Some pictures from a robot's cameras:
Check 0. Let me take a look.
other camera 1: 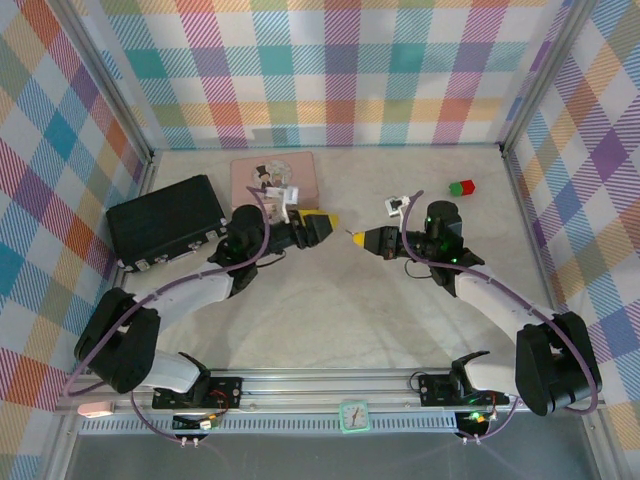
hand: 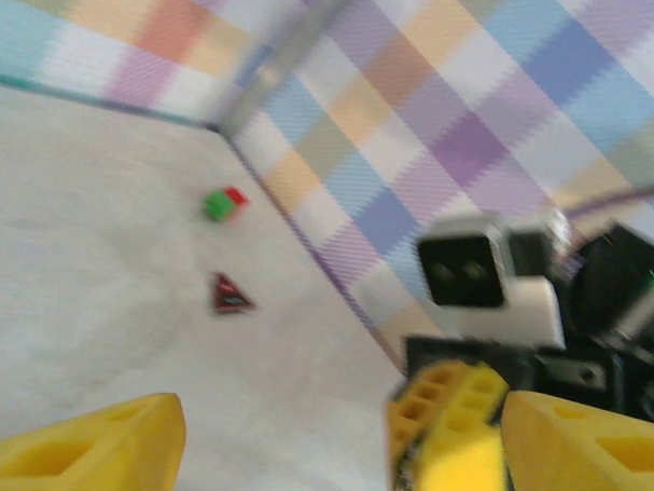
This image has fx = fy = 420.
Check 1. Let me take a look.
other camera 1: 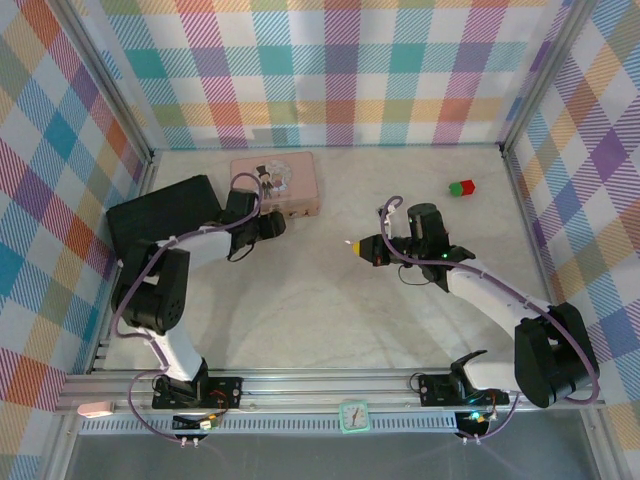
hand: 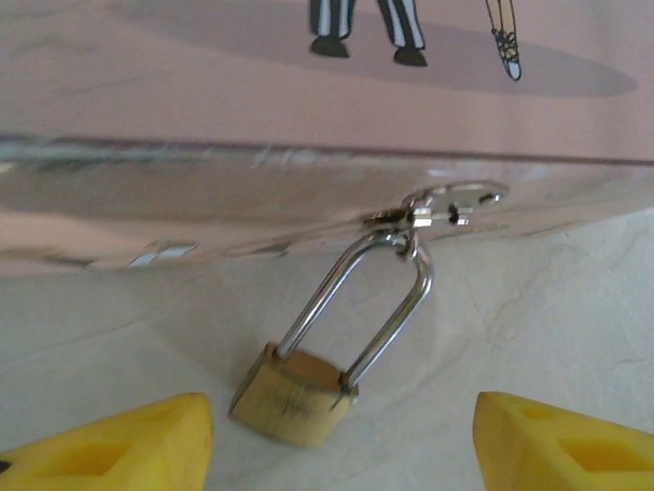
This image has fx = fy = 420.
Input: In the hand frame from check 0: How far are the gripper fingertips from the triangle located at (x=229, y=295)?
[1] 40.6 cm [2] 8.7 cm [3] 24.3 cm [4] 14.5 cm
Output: 1
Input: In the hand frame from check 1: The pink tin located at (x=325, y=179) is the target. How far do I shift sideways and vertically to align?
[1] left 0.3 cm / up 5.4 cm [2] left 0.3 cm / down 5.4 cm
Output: 1
